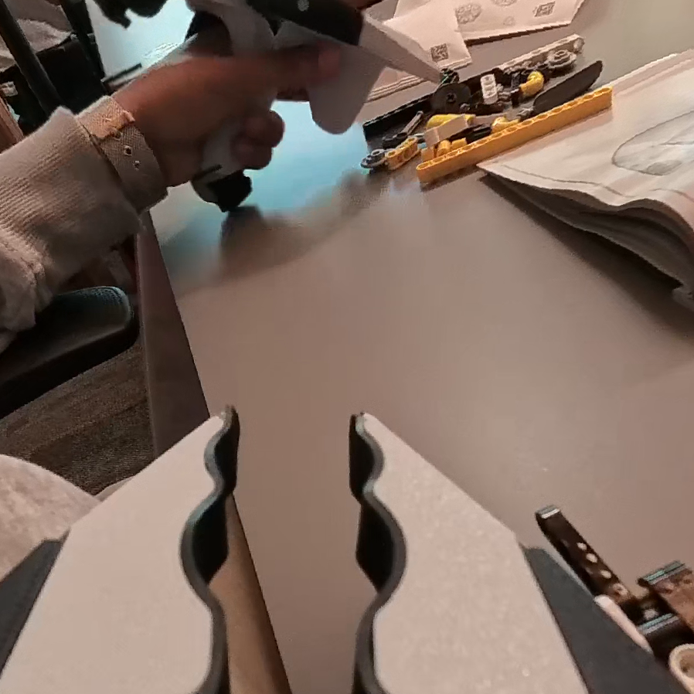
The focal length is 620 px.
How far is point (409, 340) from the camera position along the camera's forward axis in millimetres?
268

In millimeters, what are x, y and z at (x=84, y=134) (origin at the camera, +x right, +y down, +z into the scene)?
(-137, -104, 339)

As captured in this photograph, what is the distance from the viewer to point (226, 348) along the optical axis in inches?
11.92

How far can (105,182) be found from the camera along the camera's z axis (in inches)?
13.68

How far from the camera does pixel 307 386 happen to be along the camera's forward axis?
0.26 metres

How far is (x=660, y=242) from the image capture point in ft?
0.79

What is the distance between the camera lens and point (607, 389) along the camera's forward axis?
216mm

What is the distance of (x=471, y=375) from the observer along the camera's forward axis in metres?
0.24

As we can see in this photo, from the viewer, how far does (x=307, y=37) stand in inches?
15.22

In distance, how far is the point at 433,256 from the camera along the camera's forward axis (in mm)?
313
